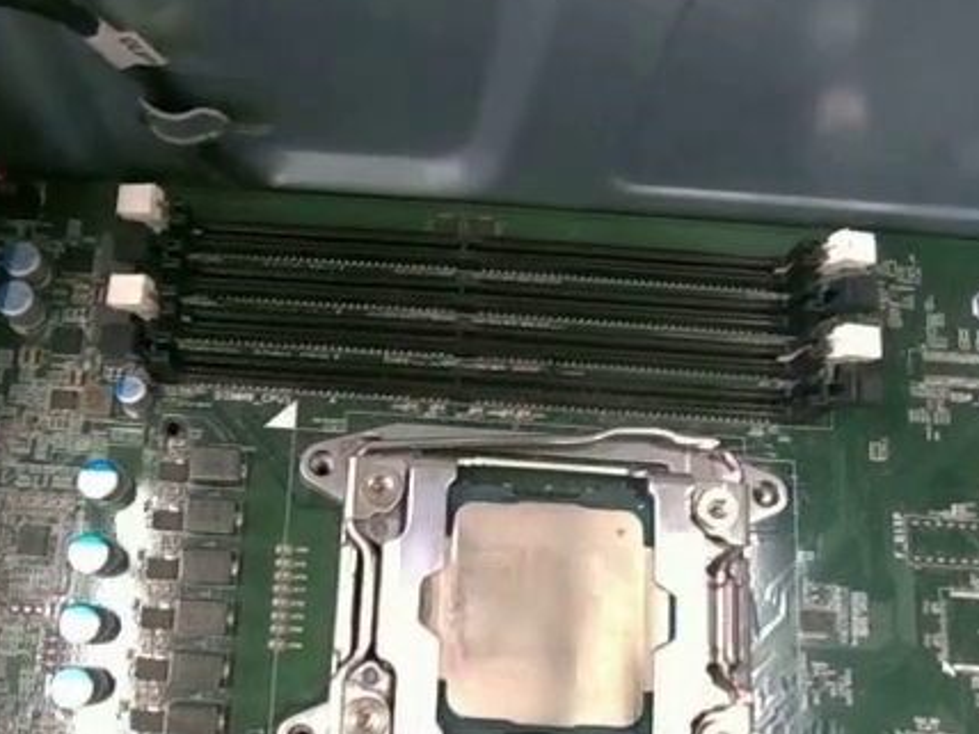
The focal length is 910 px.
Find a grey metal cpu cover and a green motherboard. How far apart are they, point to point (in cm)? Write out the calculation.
Grey metal cpu cover: at (401, 575), depth: about 18.1 cm
Green motherboard: at (968, 600), depth: about 18.8 cm
Difference across the image: about 11.9 cm
Depth difference = 18.8 - 18.1 = 0.7 cm
Total distance = sqrt(difference across the image^2 + depth difference^2) = sqrt(11.9^2 + 0.7^2) = 11.9 cm
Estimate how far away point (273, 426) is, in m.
0.193
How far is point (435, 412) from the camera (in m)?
0.194
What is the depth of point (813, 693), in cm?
18.4
